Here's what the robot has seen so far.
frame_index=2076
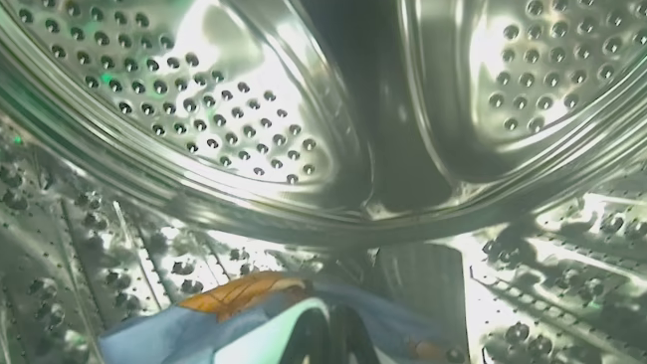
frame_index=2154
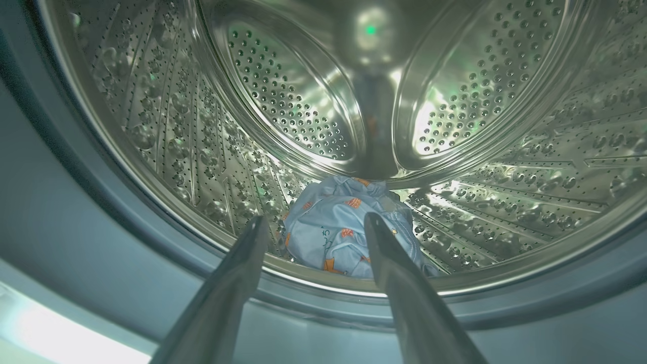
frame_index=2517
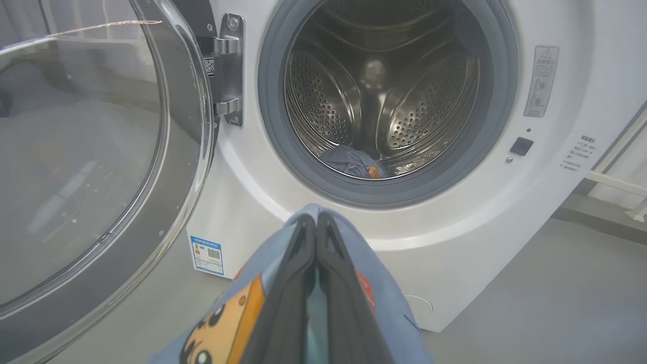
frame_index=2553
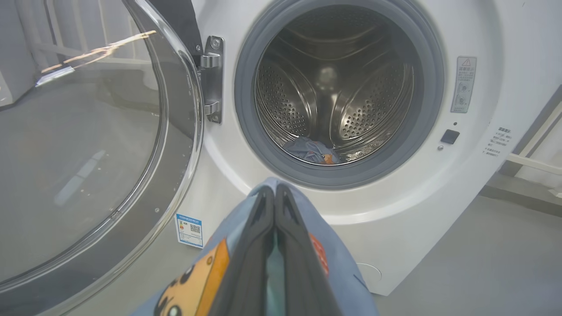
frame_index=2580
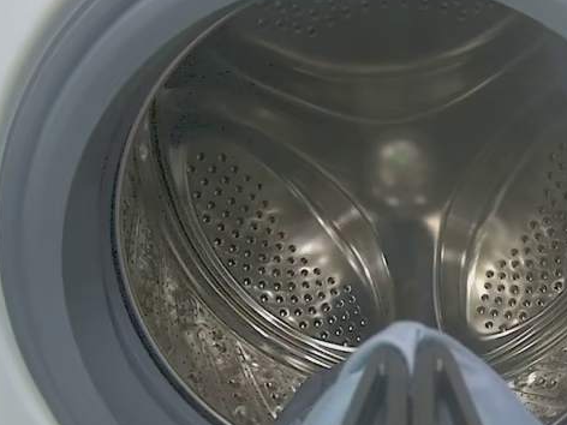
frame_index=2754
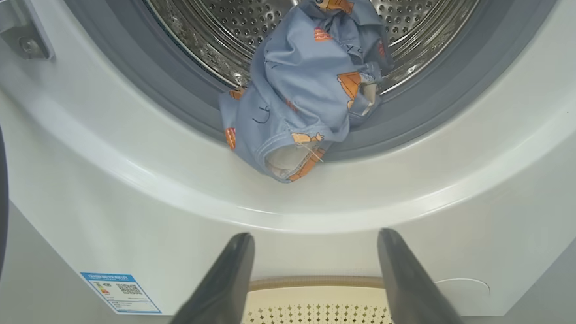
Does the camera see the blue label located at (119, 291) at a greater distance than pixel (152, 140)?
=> Yes.
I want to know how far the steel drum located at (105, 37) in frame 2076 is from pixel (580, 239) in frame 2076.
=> 32.9 cm.
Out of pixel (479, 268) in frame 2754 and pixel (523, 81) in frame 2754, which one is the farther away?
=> Pixel (479, 268) in frame 2754.
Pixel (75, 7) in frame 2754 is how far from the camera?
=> 22.3 cm.
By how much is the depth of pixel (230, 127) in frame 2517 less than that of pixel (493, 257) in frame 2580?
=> 19.0 cm.
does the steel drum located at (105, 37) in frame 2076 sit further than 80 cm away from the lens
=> No.
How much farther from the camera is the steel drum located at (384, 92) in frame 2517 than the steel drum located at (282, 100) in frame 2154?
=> 21.2 cm.
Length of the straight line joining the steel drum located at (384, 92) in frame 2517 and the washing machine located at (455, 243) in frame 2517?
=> 39.5 cm.
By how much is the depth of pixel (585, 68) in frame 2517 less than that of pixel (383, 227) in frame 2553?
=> 17.6 cm.
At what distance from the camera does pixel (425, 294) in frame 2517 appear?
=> 48.0 cm.
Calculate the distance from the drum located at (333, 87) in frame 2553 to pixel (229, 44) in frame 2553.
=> 39.7 cm.
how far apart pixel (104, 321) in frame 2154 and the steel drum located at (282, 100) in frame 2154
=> 34.9 cm.
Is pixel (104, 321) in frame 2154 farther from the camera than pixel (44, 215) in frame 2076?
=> No.
